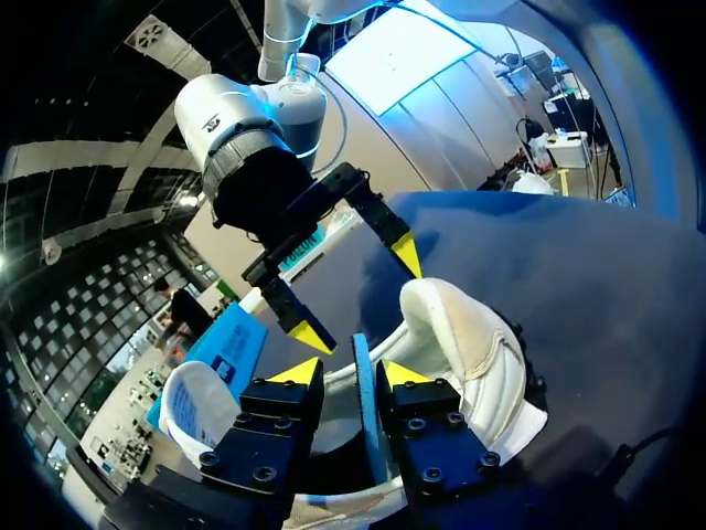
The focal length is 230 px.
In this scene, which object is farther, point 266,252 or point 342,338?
point 342,338

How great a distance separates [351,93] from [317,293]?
72.14 inches

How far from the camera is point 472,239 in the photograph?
0.30m

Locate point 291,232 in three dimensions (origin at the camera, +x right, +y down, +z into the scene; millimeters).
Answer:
(-50, -32, 189)

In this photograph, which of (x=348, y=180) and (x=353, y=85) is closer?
(x=348, y=180)

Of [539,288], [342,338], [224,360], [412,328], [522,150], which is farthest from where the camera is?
[522,150]

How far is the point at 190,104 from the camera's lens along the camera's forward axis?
6.74 inches

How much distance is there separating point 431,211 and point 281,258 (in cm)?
40.7

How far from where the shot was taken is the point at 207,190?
0.13 metres

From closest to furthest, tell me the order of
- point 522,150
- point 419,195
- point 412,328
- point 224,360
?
point 412,328 → point 224,360 → point 419,195 → point 522,150

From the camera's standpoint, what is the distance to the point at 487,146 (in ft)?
5.99

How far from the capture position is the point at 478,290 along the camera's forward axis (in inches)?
8.87

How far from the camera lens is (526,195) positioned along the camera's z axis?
0.27 meters

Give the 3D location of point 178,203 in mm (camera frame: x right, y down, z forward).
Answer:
(-5449, -2102, 5639)

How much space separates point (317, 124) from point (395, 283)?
0.27 metres

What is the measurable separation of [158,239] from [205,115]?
8432mm

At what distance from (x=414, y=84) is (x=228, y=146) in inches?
69.33

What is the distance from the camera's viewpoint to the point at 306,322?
0.580 ft

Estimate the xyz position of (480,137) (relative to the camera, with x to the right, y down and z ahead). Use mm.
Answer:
(1288, -1327, 1790)

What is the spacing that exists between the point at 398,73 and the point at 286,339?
180.7cm

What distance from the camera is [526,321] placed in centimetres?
15.2

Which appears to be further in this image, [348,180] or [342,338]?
[342,338]

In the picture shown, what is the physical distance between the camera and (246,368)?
1.584 ft
